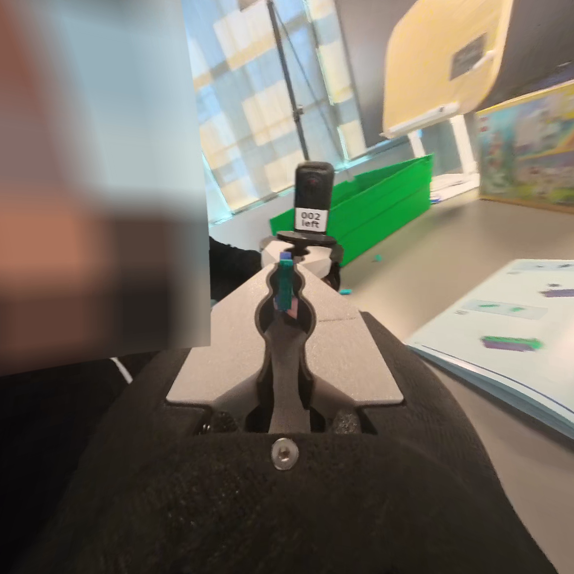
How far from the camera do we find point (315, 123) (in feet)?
8.423

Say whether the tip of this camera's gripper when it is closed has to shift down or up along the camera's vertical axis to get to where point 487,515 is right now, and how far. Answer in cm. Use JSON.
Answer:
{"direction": "down", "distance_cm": 5.6}

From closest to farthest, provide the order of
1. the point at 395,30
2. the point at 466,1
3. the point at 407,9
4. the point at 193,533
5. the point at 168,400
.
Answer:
the point at 193,533 < the point at 168,400 < the point at 466,1 < the point at 395,30 < the point at 407,9

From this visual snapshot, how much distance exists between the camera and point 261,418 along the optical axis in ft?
0.700

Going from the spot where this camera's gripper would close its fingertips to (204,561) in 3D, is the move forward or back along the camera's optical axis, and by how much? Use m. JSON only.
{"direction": "back", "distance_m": 0.116}

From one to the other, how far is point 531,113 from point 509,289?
25.6cm

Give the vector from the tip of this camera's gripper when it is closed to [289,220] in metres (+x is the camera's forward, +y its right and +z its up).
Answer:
(0.421, 0.007, 0.145)

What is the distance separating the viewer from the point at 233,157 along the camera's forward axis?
276.9 cm

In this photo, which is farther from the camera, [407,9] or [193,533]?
[407,9]

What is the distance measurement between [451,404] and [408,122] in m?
0.671

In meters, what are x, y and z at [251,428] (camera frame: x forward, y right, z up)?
(0.208, -0.031, -0.122)

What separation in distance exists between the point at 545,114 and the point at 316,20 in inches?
116.35

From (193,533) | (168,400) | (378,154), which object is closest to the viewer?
(193,533)

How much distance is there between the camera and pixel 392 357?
0.250ft

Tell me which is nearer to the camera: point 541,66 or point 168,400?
point 168,400

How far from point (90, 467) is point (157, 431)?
1.3 cm

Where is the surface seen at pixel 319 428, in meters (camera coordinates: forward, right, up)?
(0.186, 0.025, -0.109)

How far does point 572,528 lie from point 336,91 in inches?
123.89

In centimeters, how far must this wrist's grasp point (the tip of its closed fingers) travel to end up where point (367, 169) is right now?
295.4

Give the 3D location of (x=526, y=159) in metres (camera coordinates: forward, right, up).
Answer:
(0.332, 0.329, 0.176)

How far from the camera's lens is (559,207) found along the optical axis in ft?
1.013

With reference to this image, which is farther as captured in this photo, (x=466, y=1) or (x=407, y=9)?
(x=407, y=9)

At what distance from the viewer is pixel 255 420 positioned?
214mm

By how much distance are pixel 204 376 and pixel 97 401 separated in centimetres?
22.5

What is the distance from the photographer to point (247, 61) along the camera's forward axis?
2.364 metres

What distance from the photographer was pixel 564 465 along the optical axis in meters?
0.121

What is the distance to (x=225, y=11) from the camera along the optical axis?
2220 millimetres
